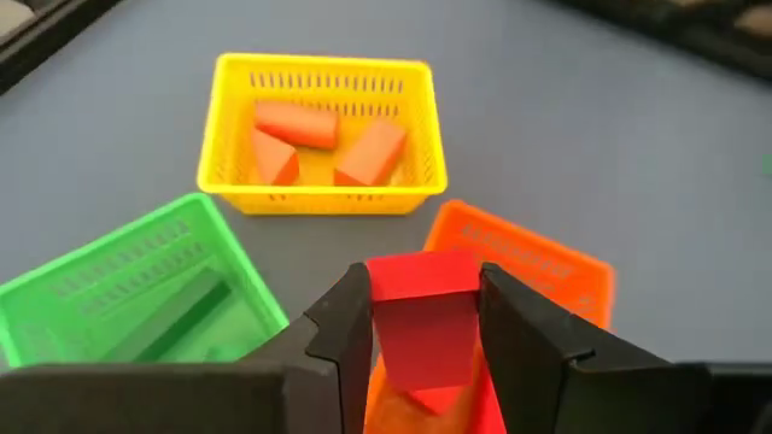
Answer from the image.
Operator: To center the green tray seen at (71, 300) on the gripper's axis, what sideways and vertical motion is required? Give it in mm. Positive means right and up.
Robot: [-187, -60]
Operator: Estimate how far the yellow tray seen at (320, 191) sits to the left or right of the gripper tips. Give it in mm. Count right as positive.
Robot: -55
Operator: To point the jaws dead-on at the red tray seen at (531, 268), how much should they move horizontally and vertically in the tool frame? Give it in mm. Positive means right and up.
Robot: [86, -66]
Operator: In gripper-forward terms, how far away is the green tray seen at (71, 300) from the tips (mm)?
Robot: 90
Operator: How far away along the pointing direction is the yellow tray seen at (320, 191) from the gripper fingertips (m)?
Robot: 0.147
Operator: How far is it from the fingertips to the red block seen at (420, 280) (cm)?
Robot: 0.4
